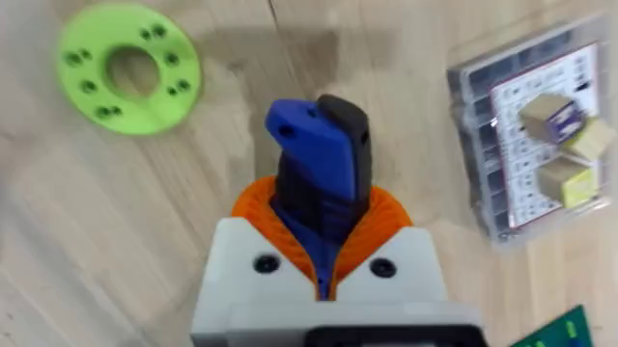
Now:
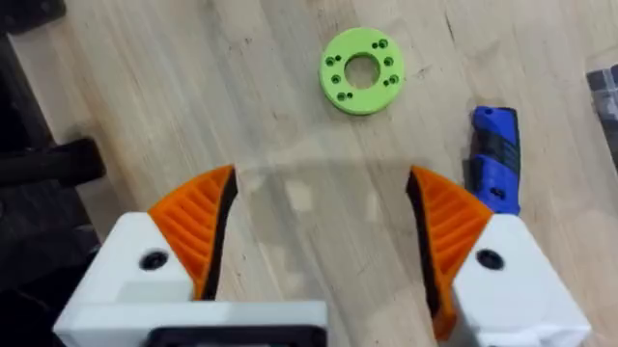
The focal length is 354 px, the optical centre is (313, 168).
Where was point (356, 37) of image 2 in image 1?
[112, 18]
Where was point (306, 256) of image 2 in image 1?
[102, 304]
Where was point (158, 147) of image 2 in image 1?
out of view
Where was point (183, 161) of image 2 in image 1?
out of view
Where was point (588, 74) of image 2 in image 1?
[448, 71]
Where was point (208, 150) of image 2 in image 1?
out of view
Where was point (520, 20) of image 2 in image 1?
out of view
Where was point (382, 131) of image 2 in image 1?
[184, 150]
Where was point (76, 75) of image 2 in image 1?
out of view
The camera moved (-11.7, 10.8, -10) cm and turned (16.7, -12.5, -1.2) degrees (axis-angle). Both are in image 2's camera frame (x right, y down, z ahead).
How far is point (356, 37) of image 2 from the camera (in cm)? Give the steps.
Same point in image 1: (112, 18)
Lens distortion: small
With the camera's turn undone = (112, 18) rotated by (-16.7, 12.5, 1.2) degrees = (216, 134)
Shift in x = 216 − 356 = -140 px
Pixels from centre = 216 − 313 = -97 px
Depth = (focal length × move right − pixels from centre × move ahead) / shift = (354 × (-11.7) − (-97) × (-10)) / (-140) = (-4141.8 − 970) / (-140) = -5111.8 / (-140) = 36.5 cm
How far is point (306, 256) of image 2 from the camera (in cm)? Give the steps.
Same point in image 1: (102, 304)
Lens distortion: small
With the camera's turn undone = (102, 304) rotated by (-16.7, 12.5, 1.2) degrees = (168, 413)
Shift in y = 413 − 256 = 157 px
Pixels from centre = 413 − 168 = 245 px
Depth = (focal length × move down − pixels from centre × move ahead) / shift = (354 × 10.8 − 245 × (-10)) / 157 = (3823.2 − (-2450)) / 157 = 6273.2 / 157 = 40.0 cm
